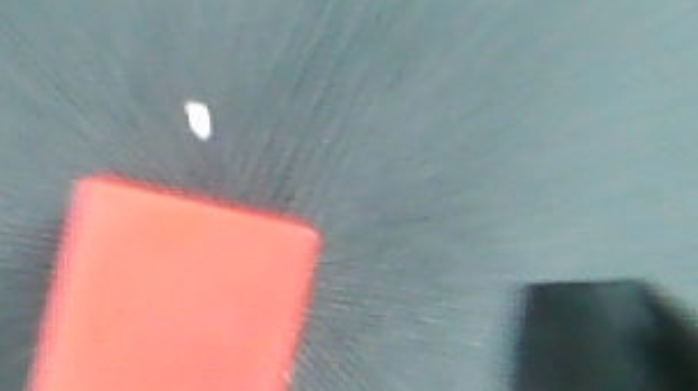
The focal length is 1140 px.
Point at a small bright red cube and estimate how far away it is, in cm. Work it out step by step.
Position in the image: (171, 323)
Edges: (50, 299), (293, 354)
Size in the image = √((293 - 50)² + (354 - 299)²) = 249 px
Physical size ≈ 3.9 cm
Distance from the camera = focal length × physical size / size in the image = 1140 × 3.9 / 249 = 17.9 cm
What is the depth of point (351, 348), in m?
0.21
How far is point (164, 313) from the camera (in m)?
0.18
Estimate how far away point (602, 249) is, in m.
0.21
